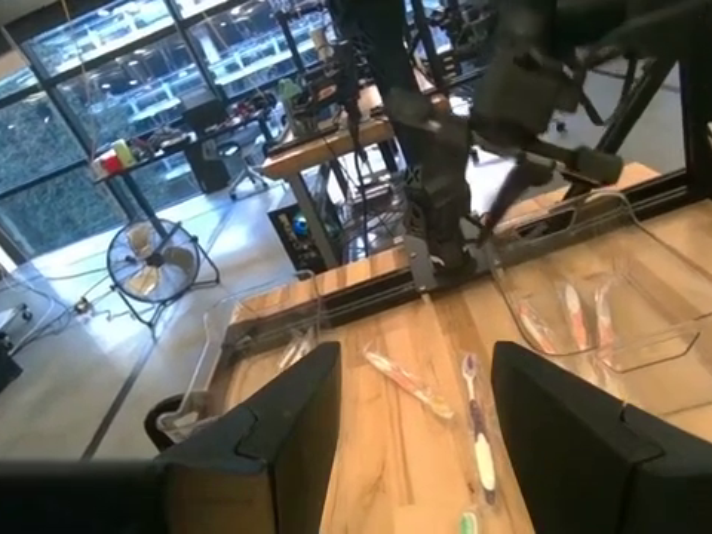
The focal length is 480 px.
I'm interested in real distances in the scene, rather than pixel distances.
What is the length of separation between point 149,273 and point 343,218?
1453mm

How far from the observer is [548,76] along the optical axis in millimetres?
334

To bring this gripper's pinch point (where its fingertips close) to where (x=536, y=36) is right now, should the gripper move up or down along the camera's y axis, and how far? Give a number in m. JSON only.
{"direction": "up", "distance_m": 0.185}

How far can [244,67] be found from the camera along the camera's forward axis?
3.870 metres

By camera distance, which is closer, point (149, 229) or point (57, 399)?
point (57, 399)

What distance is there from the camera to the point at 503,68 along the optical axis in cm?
34.4

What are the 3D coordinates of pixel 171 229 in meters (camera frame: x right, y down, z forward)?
(-1.266, -0.259, 3.373)

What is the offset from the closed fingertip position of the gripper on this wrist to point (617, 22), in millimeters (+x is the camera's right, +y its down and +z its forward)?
(153, -178, 192)

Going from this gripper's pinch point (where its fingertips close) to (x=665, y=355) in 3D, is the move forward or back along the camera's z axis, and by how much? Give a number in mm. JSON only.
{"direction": "forward", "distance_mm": 249}

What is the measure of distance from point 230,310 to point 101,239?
410.1cm

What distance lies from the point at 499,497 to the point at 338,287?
0.466 m

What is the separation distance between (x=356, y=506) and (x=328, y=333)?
0.301m

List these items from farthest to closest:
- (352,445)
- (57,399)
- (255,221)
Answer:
(255,221)
(57,399)
(352,445)

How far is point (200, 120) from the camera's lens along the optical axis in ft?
12.804

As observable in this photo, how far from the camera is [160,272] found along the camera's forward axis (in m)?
3.261

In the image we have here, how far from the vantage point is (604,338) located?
495 millimetres

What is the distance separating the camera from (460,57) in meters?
1.783

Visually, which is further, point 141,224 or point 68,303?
point 68,303

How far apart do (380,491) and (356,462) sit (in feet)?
0.162

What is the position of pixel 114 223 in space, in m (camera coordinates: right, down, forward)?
(-2.134, -0.387, 4.368)

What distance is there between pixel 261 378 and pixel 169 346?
2.367 meters

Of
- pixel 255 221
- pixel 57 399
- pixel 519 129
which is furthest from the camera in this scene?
pixel 255 221

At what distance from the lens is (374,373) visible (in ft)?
1.964

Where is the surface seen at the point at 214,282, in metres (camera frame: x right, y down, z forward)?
(-0.967, 0.108, 3.350)

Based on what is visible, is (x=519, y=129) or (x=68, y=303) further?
(x=68, y=303)

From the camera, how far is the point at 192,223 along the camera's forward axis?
4.524 meters

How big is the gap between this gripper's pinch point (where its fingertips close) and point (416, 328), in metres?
0.543
